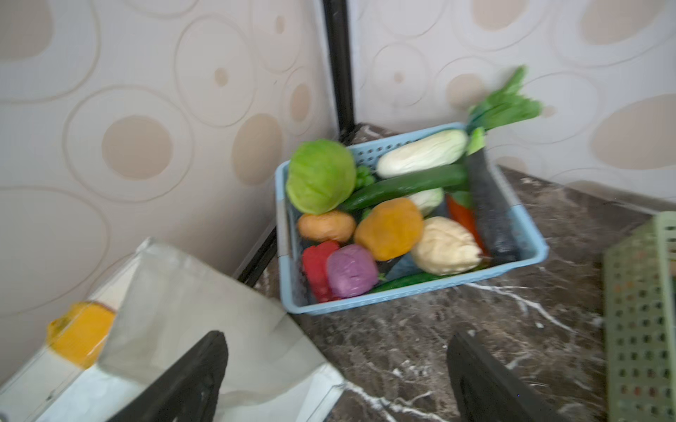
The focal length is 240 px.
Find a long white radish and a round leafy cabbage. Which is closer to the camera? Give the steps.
Long white radish: pixel (421, 153), depth ≈ 33.7 cm
Round leafy cabbage: pixel (319, 177), depth ≈ 28.1 cm
Depths: 28.1 < 33.7
Closer to the camera: round leafy cabbage
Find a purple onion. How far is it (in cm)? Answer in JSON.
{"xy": [351, 270], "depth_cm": 24.4}
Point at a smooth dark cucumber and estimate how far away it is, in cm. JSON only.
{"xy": [406, 185], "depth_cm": 32.7}
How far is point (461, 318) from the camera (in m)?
0.308
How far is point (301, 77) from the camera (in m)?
0.385
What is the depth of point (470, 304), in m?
0.315
